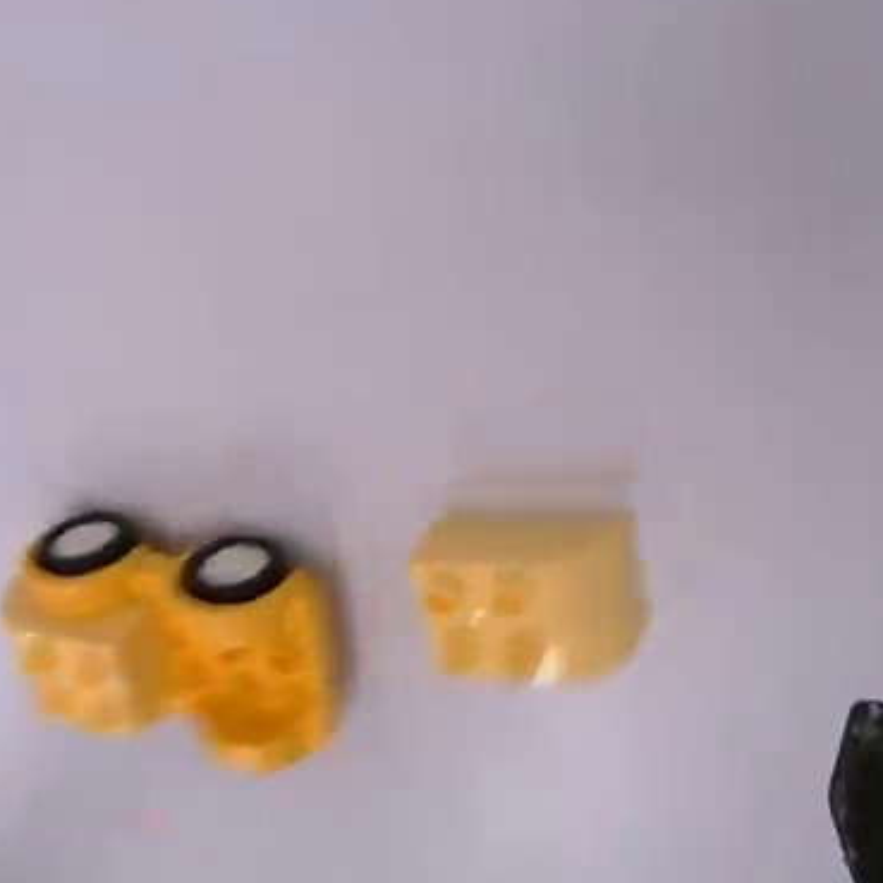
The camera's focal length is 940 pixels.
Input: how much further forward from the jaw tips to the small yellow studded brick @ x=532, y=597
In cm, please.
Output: 9.5 centimeters
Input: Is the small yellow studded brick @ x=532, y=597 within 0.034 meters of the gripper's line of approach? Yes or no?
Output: no
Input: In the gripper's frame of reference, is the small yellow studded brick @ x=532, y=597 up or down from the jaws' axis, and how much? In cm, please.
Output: down 5.0 centimeters
